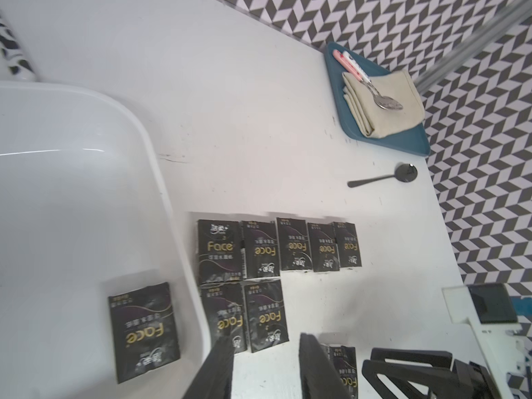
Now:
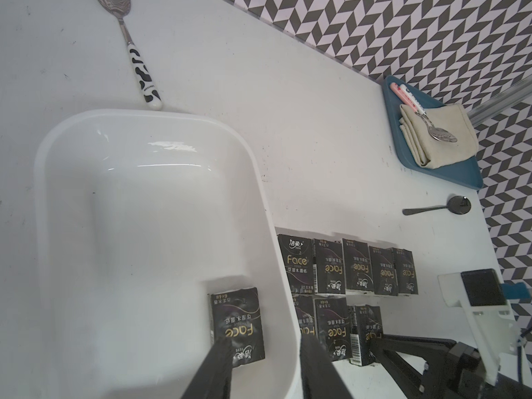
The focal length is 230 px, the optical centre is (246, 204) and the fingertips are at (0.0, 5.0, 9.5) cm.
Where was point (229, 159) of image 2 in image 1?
[121, 138]
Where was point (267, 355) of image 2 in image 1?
[183, 355]
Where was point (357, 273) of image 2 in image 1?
[293, 253]
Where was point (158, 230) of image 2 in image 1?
[37, 230]
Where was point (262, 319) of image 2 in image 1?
[176, 316]
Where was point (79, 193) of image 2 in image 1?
out of view
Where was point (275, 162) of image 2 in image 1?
[197, 140]
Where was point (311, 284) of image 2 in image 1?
[238, 270]
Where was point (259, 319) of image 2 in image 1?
[172, 317]
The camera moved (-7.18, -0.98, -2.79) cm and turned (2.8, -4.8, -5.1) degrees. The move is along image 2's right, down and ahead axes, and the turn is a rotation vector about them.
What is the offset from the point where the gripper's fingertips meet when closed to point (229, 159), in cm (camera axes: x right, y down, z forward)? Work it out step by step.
Same point in image 1: (121, 138)
Lens distortion: small
With the camera's turn undone = (121, 138) rotated by (-2.8, 4.8, 5.1) degrees = (152, 143)
Parallax in x = 152 - 229 = -77 px
Pixels from centre = 152 - 246 = -94 px
Depth = (focal length × move right - pixels from centre × move ahead) / parallax = (230 × (-7.18) - (-94) × (-2.79)) / (-77) = (-1651.4 - 262.26) / (-77) = -1913.66 / (-77) = 24.9 cm
Right of the camera ≈ -1.9 cm
Down from the camera ≈ -4.5 cm
Offset = (right, down, depth) - fingertips = (-1.9, -4.5, 24.9) - (0.0, 5.0, 9.5) = (-1.9, -9.5, 15.4) cm
If I closed now, would that point be between the fingertips? no
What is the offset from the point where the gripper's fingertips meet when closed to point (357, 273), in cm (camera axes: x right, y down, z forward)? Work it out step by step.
Same point in image 1: (293, 253)
Lens distortion: small
With the camera's turn undone = (293, 253) rotated by (-2.8, 4.8, 5.1) degrees = (309, 271)
Parallax in x = 309 - 357 = -48 px
Pixels from centre = 309 - 246 = 63 px
Depth = (focal length × move right - pixels from centre × move ahead) / parallax = (230 × (-7.18) - 63 × (-2.79)) / (-48) = (-1651.4 - (-175.77)) / (-48) = -1475.63 / (-48) = 30.7 cm
Right of the camera ≈ 14.6 cm
Down from the camera ≈ 8.6 cm
Offset = (right, down, depth) - fingertips = (14.6, 8.6, 30.7) - (0.0, 5.0, 9.5) = (14.6, 3.6, 21.2) cm
If I closed now, would that point be between the fingertips? no
